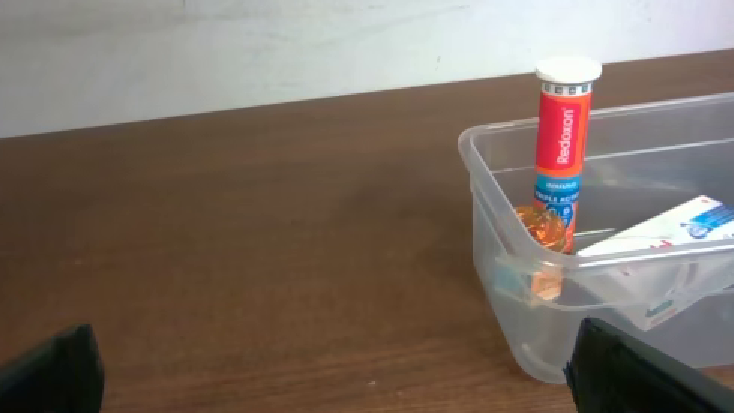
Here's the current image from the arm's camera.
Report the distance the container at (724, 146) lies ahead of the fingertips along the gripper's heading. 234 millimeters.
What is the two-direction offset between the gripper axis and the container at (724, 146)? 262 millimeters to the right, 55 millimeters down.
